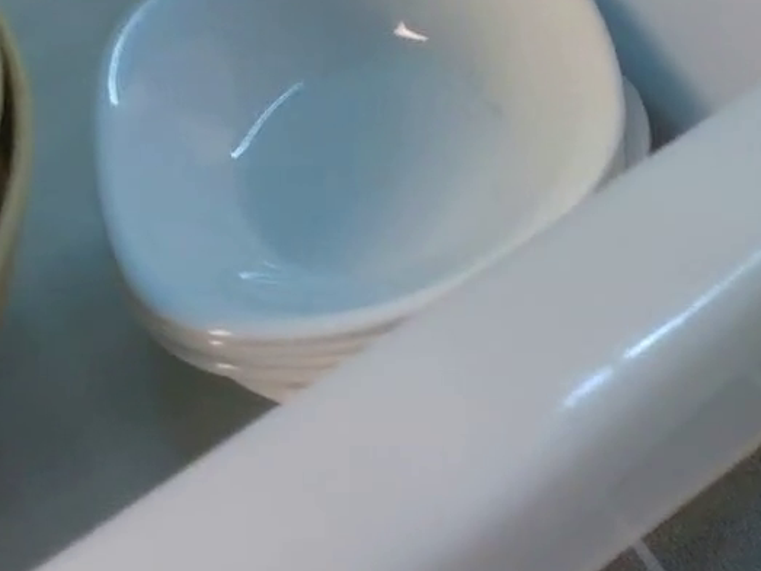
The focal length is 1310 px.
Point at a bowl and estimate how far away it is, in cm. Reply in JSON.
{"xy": [360, 88], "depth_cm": 34.4}
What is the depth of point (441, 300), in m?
0.17
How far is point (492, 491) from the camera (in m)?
0.16
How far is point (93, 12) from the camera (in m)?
0.44
